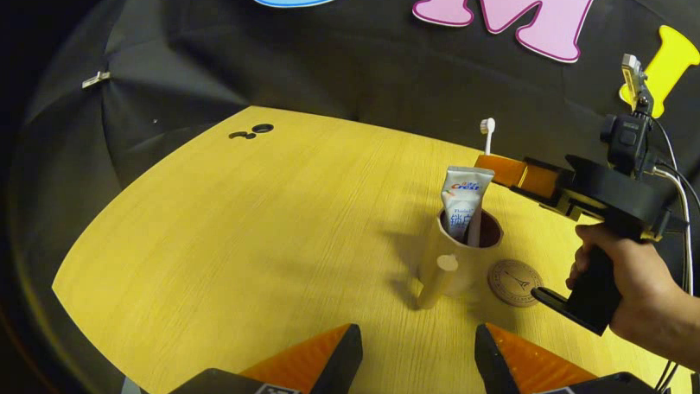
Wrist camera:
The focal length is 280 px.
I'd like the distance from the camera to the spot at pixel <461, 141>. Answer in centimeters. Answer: 61.5 cm
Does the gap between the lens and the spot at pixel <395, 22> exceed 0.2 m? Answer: yes
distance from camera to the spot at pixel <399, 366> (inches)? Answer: 9.2 in
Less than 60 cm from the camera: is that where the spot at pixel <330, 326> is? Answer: yes
